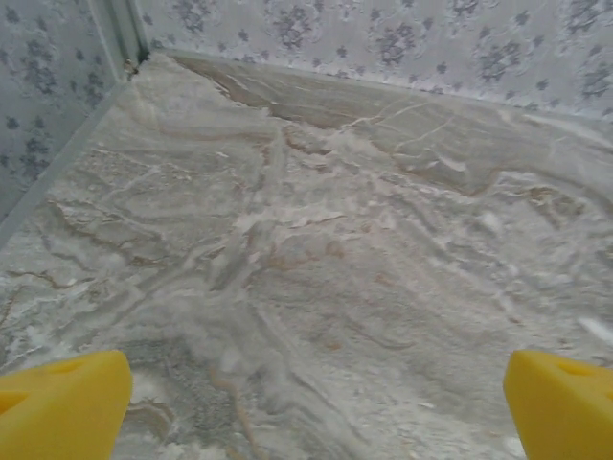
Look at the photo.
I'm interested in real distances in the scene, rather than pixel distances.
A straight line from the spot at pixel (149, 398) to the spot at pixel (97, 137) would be 23.6 cm long.
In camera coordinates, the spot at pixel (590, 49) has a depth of 37.1 cm.
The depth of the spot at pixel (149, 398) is 21.6 cm.
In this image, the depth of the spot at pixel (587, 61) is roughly 38.1 cm.
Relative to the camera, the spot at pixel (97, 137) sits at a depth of 33.4 cm.
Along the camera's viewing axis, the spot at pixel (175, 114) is 36.0 cm out.
